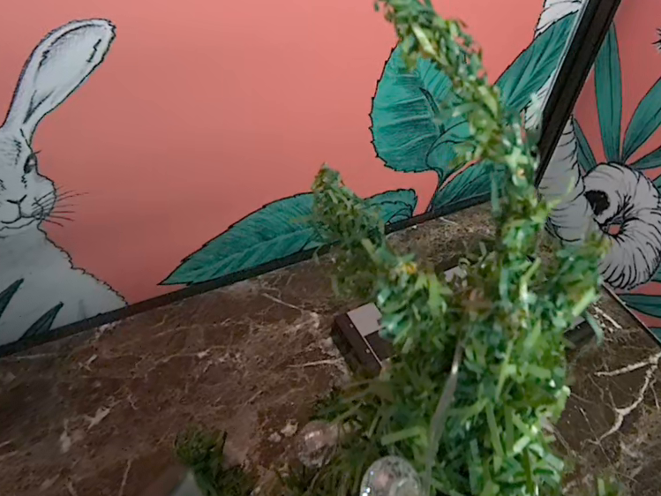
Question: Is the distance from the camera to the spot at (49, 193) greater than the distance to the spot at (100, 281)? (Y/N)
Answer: N

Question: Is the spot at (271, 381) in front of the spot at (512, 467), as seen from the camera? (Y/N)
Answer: N

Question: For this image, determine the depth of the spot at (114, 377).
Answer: 59.3 cm

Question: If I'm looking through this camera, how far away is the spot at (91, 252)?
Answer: 60.8 cm

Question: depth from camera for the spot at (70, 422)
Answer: 56.1 cm

